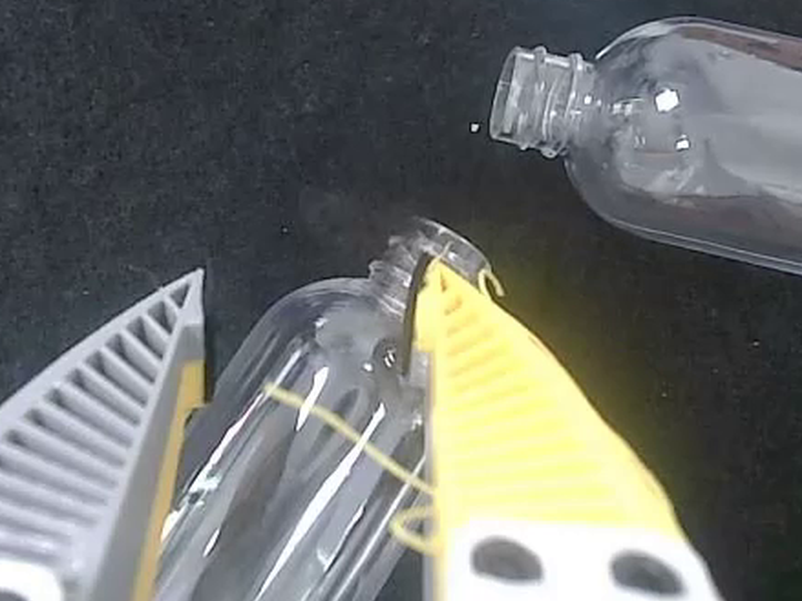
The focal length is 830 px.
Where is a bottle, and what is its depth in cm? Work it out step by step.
Position in the image: (718, 137)
Edge pixels: (689, 247), (738, 27)
Apparent span = sqrt((738 - 689)^2 + (247 - 27)^2) = 225 px
Actual span: about 4.1 cm
Depth = focal length * actual span / apparent span = 830 * 4.1 / 225 = 15.1 cm
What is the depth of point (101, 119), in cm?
18.2
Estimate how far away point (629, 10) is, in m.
0.188
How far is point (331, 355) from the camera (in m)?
0.156
